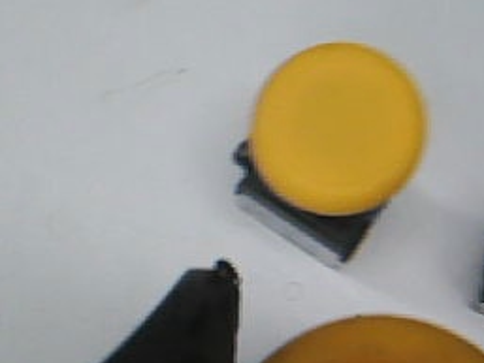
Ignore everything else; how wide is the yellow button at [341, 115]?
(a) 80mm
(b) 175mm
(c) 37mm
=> c
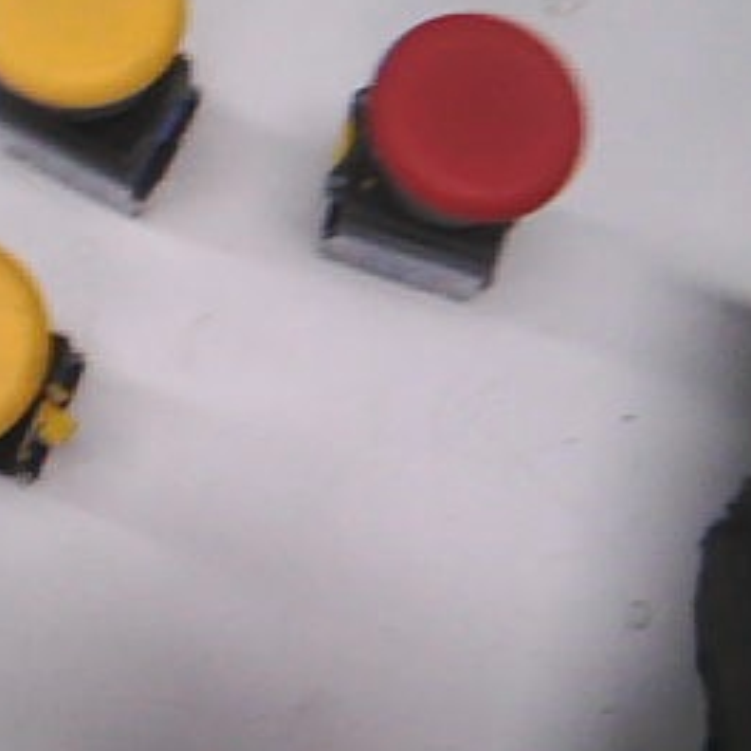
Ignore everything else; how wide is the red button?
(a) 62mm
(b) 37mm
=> b
